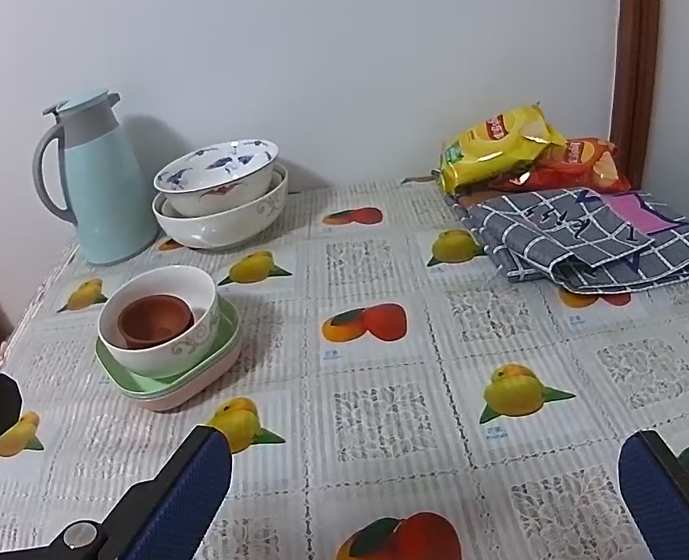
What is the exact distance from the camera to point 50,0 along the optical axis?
0.59 metres

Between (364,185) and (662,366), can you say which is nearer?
(662,366)

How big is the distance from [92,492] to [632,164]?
0.93 metres

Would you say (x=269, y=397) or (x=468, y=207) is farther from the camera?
(x=468, y=207)

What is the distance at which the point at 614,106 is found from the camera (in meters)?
0.75

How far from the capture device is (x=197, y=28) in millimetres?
653

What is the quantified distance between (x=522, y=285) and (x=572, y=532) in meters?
0.29

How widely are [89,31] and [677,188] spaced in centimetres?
97.8

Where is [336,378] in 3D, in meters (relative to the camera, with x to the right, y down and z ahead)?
(-0.008, 0.087, 0.437)

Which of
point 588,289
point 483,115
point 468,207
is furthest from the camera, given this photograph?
point 483,115

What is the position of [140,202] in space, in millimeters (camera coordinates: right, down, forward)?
(-304, -114, 681)

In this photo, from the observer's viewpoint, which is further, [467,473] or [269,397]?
[269,397]

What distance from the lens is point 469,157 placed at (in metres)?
0.66

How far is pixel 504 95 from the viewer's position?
2.428 feet

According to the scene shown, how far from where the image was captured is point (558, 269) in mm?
484

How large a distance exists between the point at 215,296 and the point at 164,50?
456 mm

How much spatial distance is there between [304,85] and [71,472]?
603 millimetres

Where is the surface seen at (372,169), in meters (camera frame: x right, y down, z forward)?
(0.042, -0.180, 0.792)

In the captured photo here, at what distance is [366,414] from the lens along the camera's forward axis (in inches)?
15.74

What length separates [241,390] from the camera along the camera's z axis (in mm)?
438

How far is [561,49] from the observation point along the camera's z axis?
699mm

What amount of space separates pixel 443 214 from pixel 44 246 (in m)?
0.71

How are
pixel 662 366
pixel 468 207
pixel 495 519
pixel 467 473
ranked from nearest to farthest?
pixel 495 519
pixel 467 473
pixel 662 366
pixel 468 207
